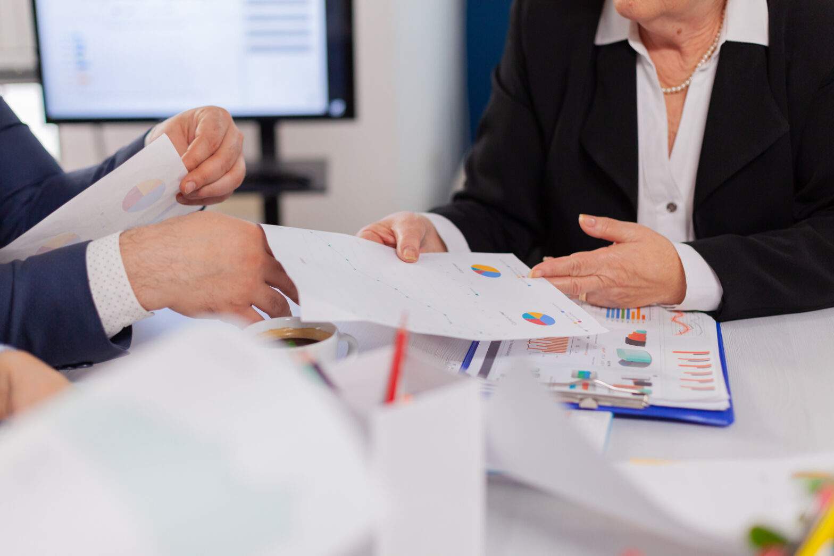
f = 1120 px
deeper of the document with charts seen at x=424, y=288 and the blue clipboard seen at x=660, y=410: document with charts
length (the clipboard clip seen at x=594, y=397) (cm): 8.7
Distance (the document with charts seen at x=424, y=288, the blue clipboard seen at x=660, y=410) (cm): 25.6
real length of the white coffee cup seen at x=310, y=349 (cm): 9.9
